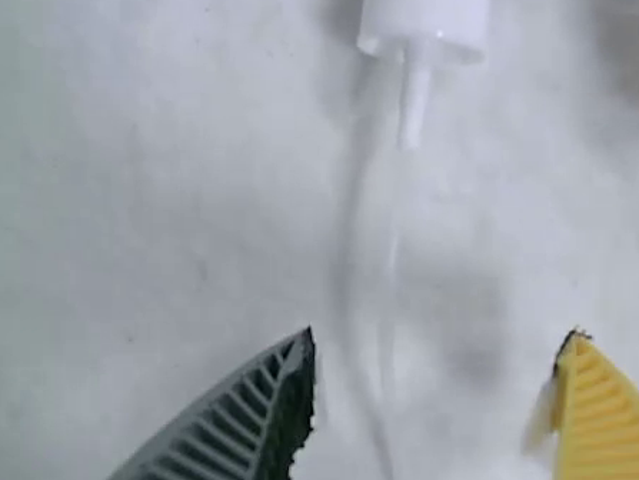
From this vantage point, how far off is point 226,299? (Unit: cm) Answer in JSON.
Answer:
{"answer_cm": 14.1}
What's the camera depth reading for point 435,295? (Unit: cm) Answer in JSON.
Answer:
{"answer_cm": 13.5}
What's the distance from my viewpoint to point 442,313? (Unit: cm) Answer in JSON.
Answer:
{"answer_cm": 13.5}
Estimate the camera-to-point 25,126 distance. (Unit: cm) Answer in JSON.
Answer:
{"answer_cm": 14.2}
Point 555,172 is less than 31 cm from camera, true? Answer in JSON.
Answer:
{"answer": true}
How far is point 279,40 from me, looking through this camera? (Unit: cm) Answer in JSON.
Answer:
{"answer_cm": 13.3}
